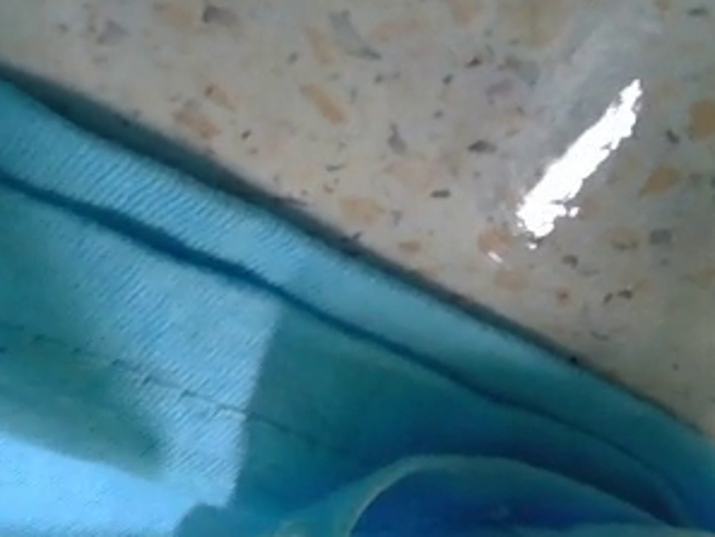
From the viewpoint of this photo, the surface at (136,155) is 76 millimetres away.
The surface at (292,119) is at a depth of 72 millimetres.
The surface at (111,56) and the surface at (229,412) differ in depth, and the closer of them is the surface at (111,56).
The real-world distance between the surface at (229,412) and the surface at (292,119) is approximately 36 millimetres.
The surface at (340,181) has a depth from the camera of 77 millimetres.
